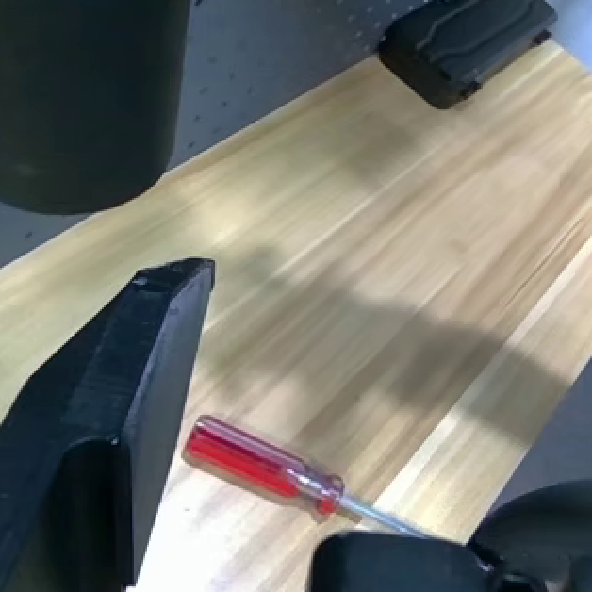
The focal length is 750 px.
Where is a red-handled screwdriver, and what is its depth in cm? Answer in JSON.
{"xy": [219, 445], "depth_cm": 38.5}
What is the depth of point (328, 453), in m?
0.420
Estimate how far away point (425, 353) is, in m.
0.479
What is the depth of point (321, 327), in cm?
46.7
